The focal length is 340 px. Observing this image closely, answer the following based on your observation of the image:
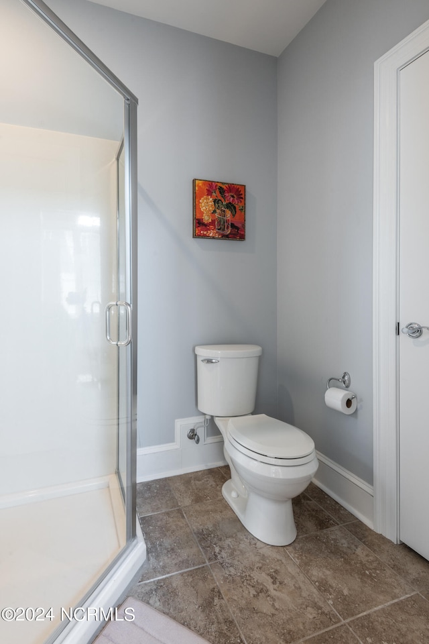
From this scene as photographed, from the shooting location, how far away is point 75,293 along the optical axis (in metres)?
1.46

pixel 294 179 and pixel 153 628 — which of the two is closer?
pixel 153 628

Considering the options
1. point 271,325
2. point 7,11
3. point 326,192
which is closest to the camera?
point 7,11

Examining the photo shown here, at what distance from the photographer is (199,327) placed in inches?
82.9

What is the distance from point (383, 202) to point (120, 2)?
1762 mm

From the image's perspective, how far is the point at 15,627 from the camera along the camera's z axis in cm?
98

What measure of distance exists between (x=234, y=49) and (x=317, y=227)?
4.18 feet

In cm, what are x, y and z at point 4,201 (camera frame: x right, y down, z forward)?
(-85, -48, 137)

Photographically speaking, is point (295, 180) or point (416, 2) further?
point (295, 180)

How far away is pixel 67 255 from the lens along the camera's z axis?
4.74 ft

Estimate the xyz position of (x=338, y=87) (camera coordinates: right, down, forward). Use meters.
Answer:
(0.63, -1.20, 1.74)

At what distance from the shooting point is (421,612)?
1131 millimetres

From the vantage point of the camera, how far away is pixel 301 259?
2.06 meters

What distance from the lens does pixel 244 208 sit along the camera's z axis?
7.13 ft

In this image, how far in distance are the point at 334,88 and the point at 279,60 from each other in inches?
28.8

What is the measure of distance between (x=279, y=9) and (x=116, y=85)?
1.22m

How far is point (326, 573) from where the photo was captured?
129 centimetres

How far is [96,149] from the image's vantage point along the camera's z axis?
150 centimetres

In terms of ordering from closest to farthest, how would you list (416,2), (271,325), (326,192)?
(416,2) < (326,192) < (271,325)

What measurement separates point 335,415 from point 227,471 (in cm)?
76

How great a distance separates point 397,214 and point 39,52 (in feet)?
4.90

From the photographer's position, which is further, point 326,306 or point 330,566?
point 326,306

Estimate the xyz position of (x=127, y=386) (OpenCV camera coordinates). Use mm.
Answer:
(-369, 272, 1444)
